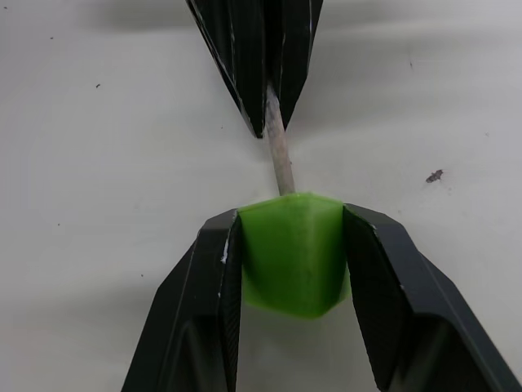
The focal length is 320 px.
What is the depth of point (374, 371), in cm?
7.2
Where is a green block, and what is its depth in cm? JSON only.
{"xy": [294, 259], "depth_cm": 7.9}
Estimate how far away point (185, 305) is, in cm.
6.1
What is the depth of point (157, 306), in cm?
6.2
